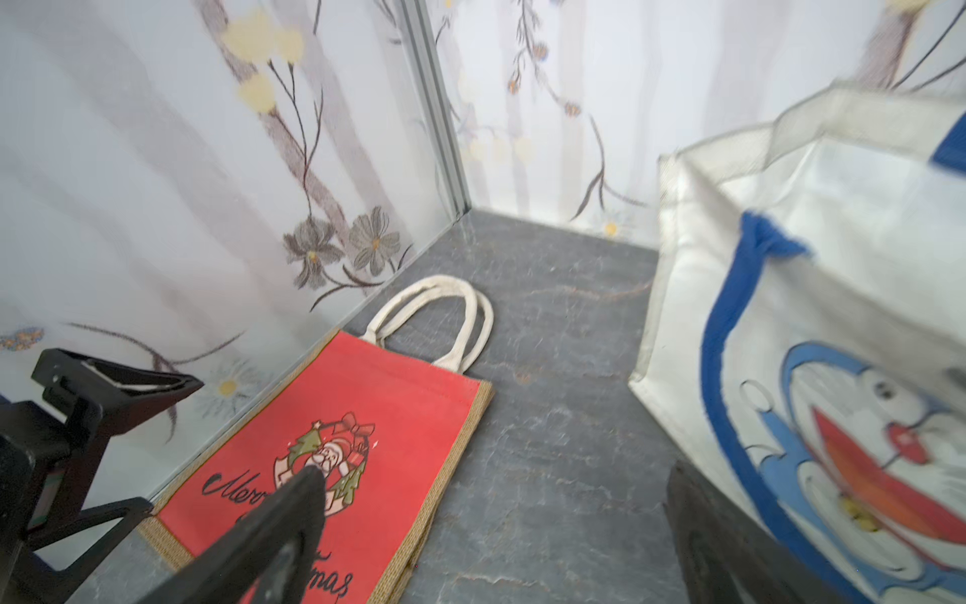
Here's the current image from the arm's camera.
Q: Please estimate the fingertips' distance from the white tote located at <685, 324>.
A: 234 mm in a straight line.
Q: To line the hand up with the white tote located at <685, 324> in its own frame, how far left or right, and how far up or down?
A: Go 152 mm to the right and 54 mm down.
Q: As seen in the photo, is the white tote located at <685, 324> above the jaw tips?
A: Yes.
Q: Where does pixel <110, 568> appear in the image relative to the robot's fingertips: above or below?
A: Pixel <110, 568> appears below the robot's fingertips in the image.
